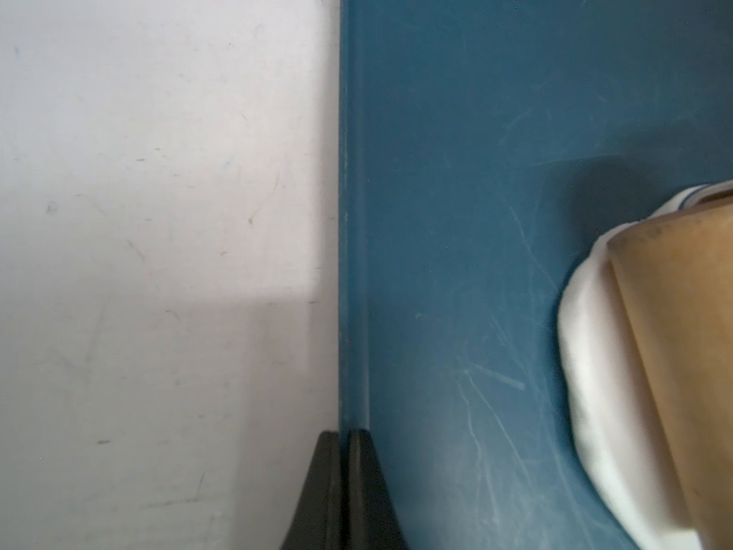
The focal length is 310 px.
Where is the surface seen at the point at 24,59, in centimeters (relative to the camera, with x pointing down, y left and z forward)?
(-7.0, 11.9, 9.9)

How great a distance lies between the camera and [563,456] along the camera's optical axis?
0.330ft

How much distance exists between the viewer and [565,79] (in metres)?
0.118

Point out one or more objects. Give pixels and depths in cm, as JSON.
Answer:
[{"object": "dough", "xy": [592, 380], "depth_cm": 9.8}, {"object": "roller", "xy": [715, 358], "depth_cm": 7.9}]

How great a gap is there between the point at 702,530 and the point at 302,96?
16.3 cm

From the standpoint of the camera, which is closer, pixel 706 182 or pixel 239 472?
pixel 239 472

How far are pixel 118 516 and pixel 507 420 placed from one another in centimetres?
12.1

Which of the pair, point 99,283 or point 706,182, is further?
point 706,182

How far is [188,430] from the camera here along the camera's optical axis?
94mm

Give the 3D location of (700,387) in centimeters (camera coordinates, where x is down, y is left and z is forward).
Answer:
(2.6, -8.1, 8.0)

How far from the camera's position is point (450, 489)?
0.098 m

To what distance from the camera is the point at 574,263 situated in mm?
108

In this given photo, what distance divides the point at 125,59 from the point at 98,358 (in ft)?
0.317

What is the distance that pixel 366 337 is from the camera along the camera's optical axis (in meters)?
0.101

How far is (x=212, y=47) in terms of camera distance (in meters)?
0.107

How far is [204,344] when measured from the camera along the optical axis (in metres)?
0.097

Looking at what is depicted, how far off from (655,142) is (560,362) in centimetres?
8.4
